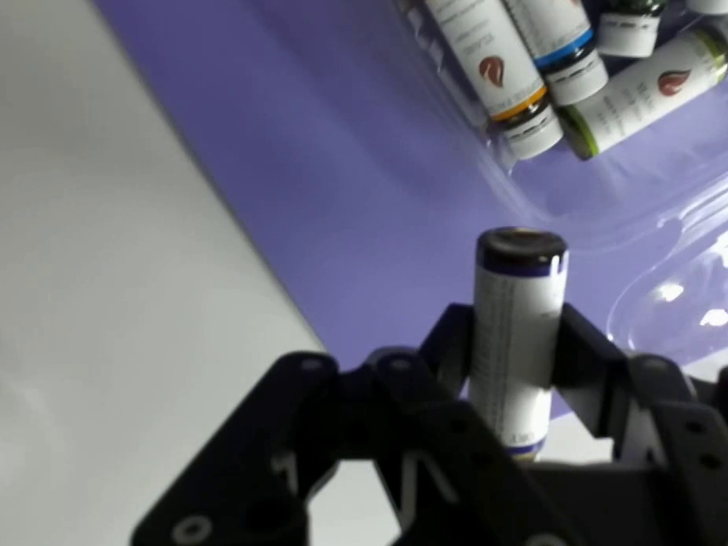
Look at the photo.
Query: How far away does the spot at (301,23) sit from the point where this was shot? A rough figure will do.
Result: 0.23 m.
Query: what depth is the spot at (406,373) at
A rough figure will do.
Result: 0.12 m.
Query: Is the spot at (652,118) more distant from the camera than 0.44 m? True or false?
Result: False.
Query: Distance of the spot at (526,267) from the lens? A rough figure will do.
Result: 0.14 m.
